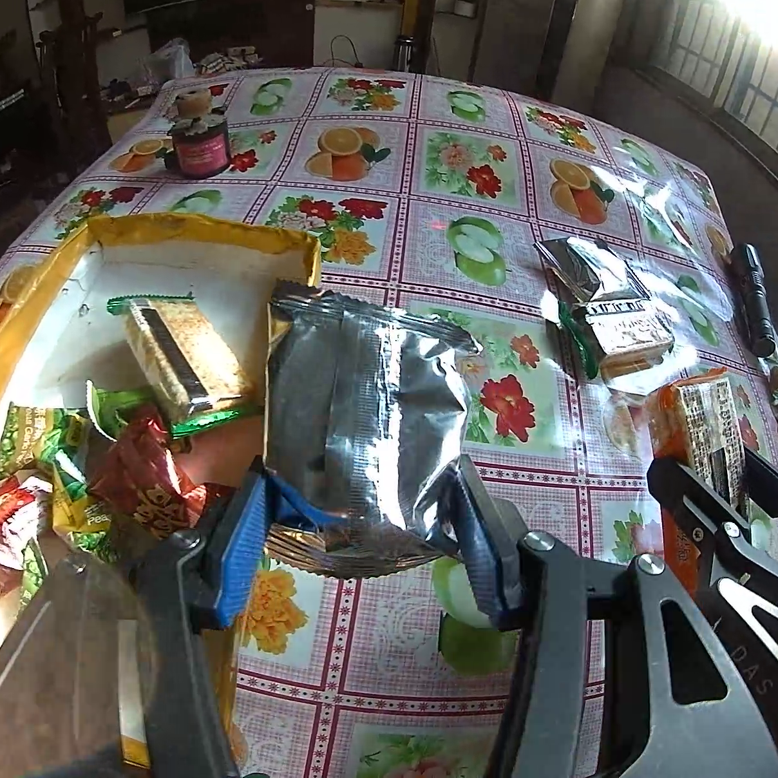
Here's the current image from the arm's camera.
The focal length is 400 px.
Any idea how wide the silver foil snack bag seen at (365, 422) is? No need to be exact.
2 in
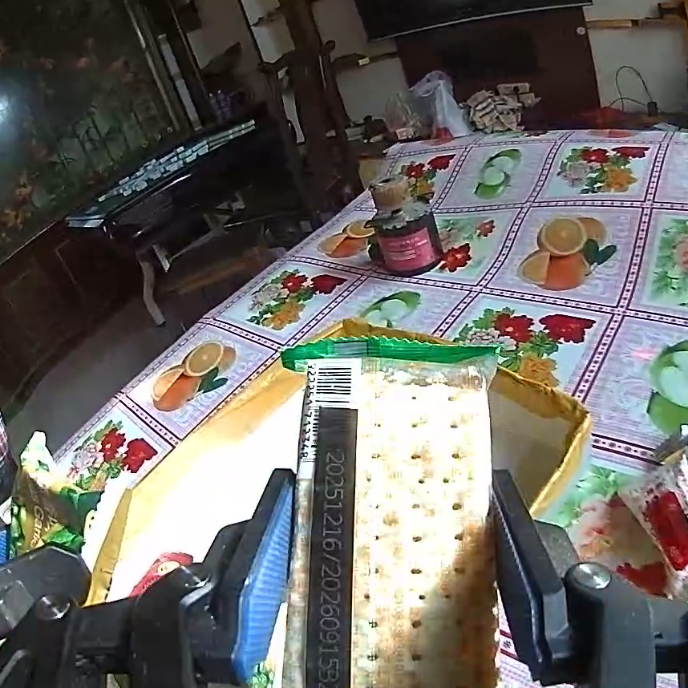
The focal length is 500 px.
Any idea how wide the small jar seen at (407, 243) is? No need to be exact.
2 in
